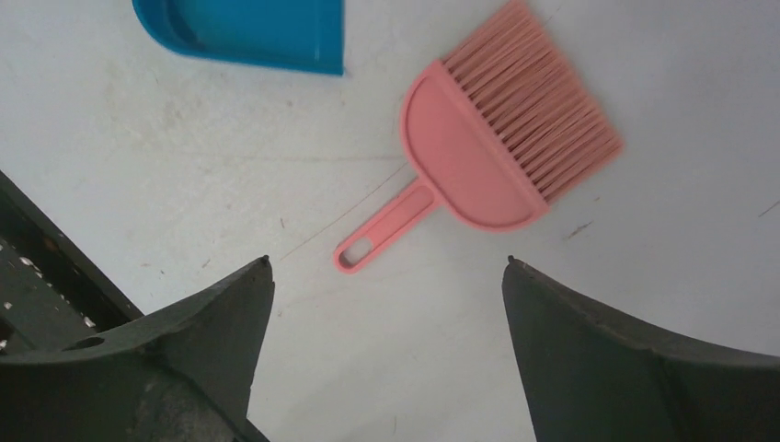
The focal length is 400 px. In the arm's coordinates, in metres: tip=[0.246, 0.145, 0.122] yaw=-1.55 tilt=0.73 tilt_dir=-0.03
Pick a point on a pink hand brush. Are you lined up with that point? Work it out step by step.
Pink hand brush: at (510, 135)
Spot straight below the gripper: (382, 219)
Gap right in the picture ≈ 0.083 m
Gap up in the picture ≈ 0.054 m
Picture right, in the arm's axes = (cos(yaw), sin(yaw)) = (cos(-1.55), sin(-1.55)) = (0.021, -1.000)
Picture up, in the arm's axes = (-sin(yaw), cos(yaw)) = (1.000, 0.021)
Move = gap right × picture right + gap up × picture up = 0.083 × (0.021, -1.000) + 0.054 × (1.000, 0.021) = (0.056, -0.082) m
Target = tip + move = (0.246, 0.145) + (0.056, -0.082) = (0.302, 0.063) m
Length of the move = √(0.056² + (-0.082)²) = 0.099 m
Lined up (within 0.02 m)? 0.099 ≥ 0.02, so no
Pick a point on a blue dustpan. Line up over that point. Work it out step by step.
Blue dustpan: at (264, 32)
Spot straight below the gripper: (382, 219)
Gap right in the picture ≈ -0.071 m
Gap up in the picture ≈ 0.114 m
Picture right, in the arm's axes = (cos(yaw), sin(yaw)) = (cos(-1.55), sin(-1.55)) = (0.021, -1.000)
Picture up, in the arm's axes = (-sin(yaw), cos(yaw)) = (1.000, 0.021)
Move = gap right × picture right + gap up × picture up = -0.071 × (0.021, -1.000) + 0.114 × (1.000, 0.021) = (0.113, 0.073) m
Target = tip + move = (0.246, 0.145) + (0.113, 0.073) = (0.359, 0.218) m
Length of the move = √(0.113² + 0.073²) = 0.135 m
Lined up before moving (within 0.02 m)? 0.135 ≥ 0.02, so no
